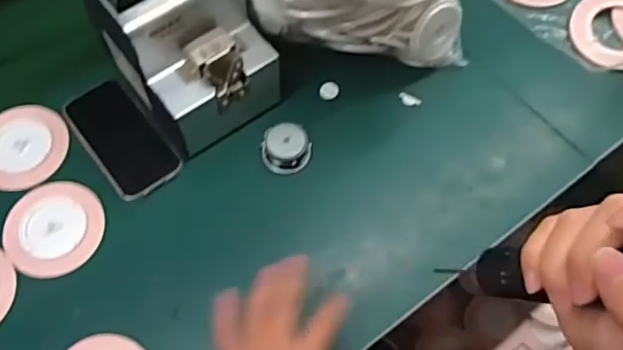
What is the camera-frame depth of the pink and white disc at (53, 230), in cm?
57.6
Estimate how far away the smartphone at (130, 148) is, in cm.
60.7
